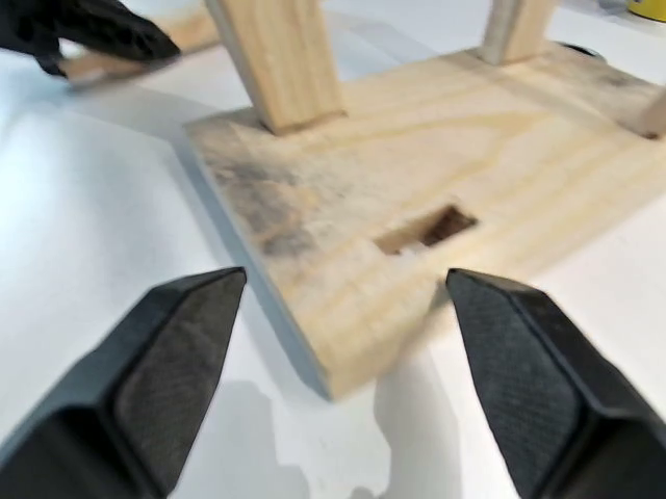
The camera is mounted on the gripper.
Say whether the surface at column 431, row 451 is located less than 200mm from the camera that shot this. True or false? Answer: true
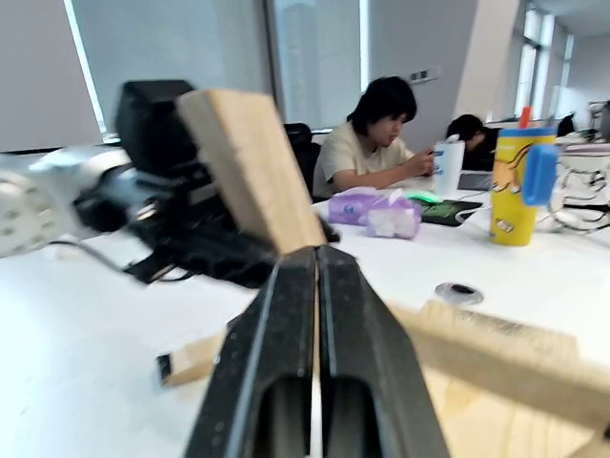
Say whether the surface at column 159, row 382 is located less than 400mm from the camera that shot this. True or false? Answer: true
